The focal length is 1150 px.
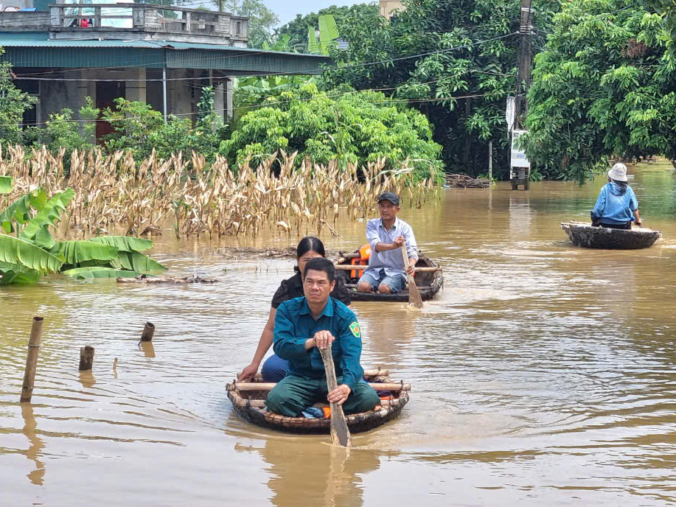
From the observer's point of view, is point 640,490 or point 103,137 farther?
point 103,137

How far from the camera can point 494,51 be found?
3685 centimetres

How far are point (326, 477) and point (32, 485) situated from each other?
1621 millimetres

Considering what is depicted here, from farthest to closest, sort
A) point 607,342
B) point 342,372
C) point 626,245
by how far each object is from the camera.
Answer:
point 626,245 → point 607,342 → point 342,372

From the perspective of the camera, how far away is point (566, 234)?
20.5 meters

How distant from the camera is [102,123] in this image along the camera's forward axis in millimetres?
33977

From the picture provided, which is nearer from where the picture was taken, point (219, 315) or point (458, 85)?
point (219, 315)

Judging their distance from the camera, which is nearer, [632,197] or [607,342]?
[607,342]

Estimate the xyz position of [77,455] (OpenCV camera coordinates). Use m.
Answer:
(-1.57, 1.22, 6.92)

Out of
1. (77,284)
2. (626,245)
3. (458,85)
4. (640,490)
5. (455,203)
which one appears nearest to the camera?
(640,490)

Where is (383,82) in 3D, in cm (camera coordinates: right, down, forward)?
(158, -590, 3956)

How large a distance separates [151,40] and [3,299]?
21.9 metres

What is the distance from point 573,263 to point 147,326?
817 cm

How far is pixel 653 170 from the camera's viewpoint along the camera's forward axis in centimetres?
4796

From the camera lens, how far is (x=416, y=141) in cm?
3160

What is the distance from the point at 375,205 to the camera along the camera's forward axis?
992 inches

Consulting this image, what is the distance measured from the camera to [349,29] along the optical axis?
39670 mm

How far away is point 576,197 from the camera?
31.6 m

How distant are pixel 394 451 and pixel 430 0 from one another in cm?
3313

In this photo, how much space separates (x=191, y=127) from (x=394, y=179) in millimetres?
10090

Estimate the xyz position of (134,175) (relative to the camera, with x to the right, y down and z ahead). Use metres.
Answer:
(-4.03, -1.55, 22.86)

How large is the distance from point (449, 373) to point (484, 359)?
0.66 meters

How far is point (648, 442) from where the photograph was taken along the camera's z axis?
7103 mm
